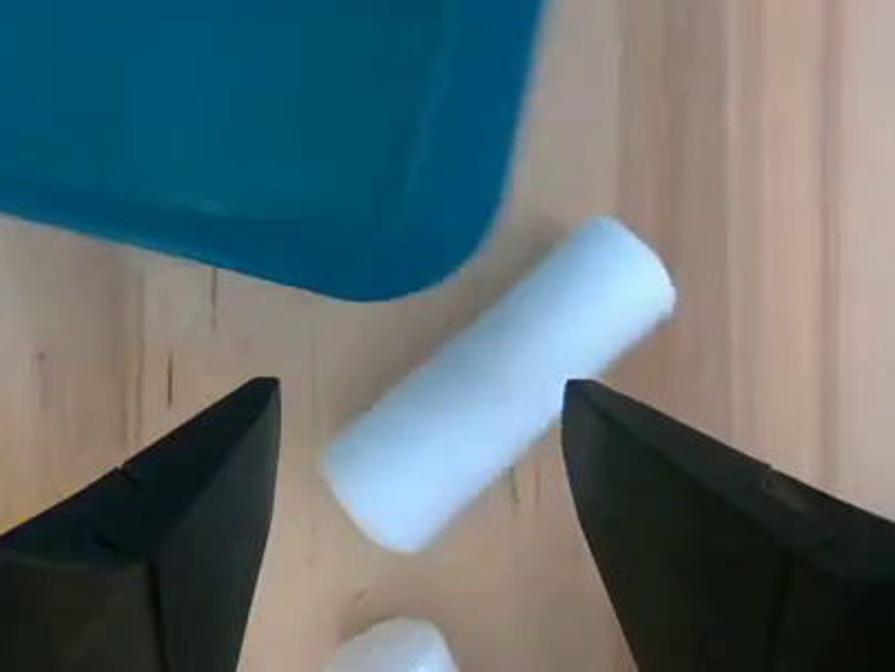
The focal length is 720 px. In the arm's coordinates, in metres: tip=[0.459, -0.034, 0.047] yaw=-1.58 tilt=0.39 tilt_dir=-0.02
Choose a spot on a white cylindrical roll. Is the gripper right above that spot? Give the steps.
White cylindrical roll: pixel (453, 424)
Going straight down, the gripper lands at: (419, 379)
Error right in the picture ≈ 0.006 m
Error up in the picture ≈ -0.009 m
Picture right, in the arm's axes = (cos(yaw), sin(yaw)) = (cos(-1.58), sin(-1.58)) = (-0.009, -1.000)
Picture up, in the arm's axes = (-sin(yaw), cos(yaw)) = (1.000, -0.009)
Move = error right * picture right + error up * picture up = 0.006 * (-0.009, -1.000) + (-0.009) * (1.000, -0.009) = (-0.009, -0.006) m
New position = tip + move = (0.459, -0.034) + (-0.009, -0.006) = (0.450, -0.040) m
Distance to move = sqrt((-0.009)^2 + (-0.006)^2) = 0.011 m
Lined up (within 0.02 m)? 0.011 < 0.02, so yes
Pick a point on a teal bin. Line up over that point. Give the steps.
Teal bin: pixel (191, 67)
Going straight down, the gripper lands at: (419, 379)
Error right in the picture ≈ -0.050 m
Error up in the picture ≈ 0.067 m
Picture right, in the arm's axes = (cos(yaw), sin(yaw)) = (cos(-1.58), sin(-1.58)) = (-0.009, -1.000)
Picture up, in the arm's axes = (-sin(yaw), cos(yaw)) = (1.000, -0.009)
Move = error right * picture right + error up * picture up = -0.050 * (-0.009, -1.000) + 0.067 * (1.000, -0.009) = (0.067, 0.049) m
New position = tip + move = (0.459, -0.034) + (0.067, 0.049) = (0.526, 0.015) m
Distance to move = sqrt(0.067^2 + 0.049^2) = 0.083 m
Lined up before the move (within 0.02 m)? 0.083 >= 0.02, so no
